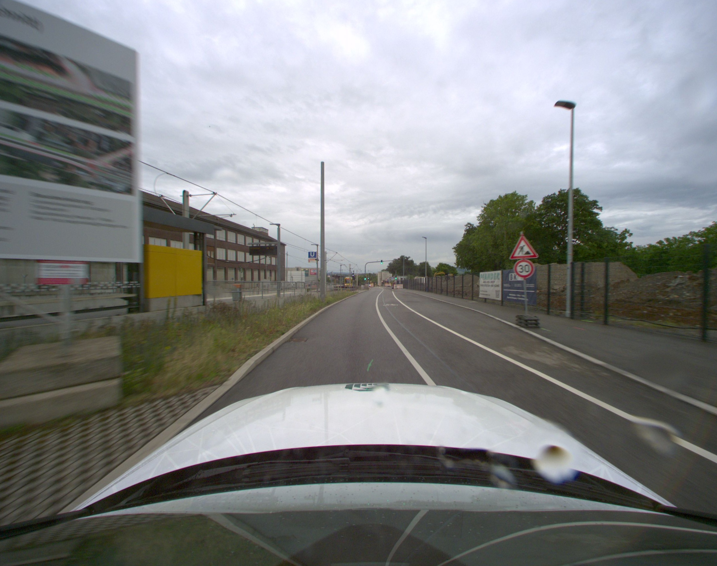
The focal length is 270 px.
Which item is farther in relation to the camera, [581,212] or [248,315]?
[581,212]

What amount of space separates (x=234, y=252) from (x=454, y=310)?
65.0 m

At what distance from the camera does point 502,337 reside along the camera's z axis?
6999mm

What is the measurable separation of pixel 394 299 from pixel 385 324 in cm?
1320

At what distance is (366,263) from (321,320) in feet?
177

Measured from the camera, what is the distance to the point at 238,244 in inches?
2696

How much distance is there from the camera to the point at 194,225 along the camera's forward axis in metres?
9.49

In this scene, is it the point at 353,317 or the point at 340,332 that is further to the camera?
the point at 353,317

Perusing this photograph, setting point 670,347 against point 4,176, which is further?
point 670,347

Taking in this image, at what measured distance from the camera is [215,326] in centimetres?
717

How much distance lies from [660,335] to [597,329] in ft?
4.12

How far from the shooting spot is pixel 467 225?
249 ft

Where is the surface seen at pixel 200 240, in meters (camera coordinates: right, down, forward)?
(-6.03, -1.51, 9.96)

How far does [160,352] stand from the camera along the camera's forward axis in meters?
4.54

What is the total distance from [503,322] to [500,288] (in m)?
7.58

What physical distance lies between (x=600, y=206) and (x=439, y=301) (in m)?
61.9

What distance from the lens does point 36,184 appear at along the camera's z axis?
325cm

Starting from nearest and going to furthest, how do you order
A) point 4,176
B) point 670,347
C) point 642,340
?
point 4,176
point 670,347
point 642,340

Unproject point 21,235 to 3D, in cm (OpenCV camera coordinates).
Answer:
(-407, -54, 319)

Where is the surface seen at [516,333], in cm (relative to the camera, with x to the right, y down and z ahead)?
(425, 143, 745)

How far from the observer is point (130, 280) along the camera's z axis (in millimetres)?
40970

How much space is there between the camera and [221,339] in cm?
579

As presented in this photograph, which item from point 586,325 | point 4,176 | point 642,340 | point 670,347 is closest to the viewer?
point 4,176
